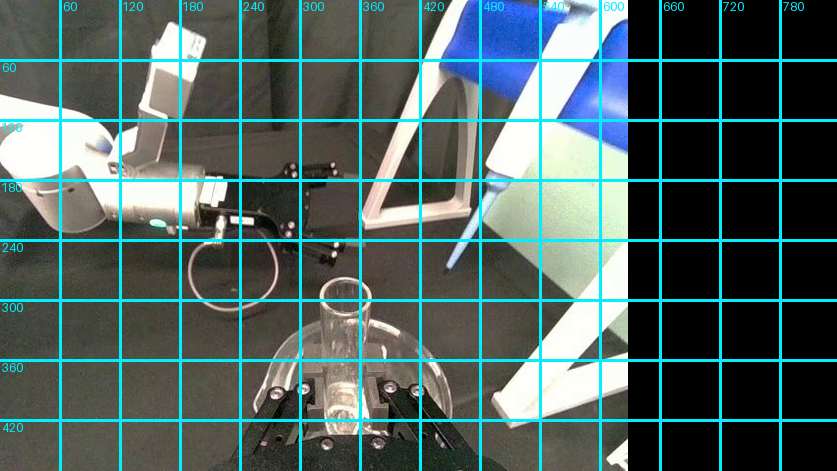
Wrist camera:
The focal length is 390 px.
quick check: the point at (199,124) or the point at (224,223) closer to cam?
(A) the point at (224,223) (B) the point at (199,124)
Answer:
A
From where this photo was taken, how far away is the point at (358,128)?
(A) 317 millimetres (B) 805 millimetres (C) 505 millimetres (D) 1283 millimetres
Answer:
B
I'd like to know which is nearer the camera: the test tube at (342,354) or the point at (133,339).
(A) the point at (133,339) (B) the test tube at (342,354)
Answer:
B
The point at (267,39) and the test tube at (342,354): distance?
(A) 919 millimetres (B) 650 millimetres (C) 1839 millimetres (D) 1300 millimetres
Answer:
B
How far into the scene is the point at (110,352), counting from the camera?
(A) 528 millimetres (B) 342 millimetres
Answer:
B
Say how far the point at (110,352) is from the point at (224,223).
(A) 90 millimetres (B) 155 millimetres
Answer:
B
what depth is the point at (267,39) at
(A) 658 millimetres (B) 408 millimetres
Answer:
A
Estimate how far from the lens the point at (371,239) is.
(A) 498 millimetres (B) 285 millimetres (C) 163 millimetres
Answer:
A
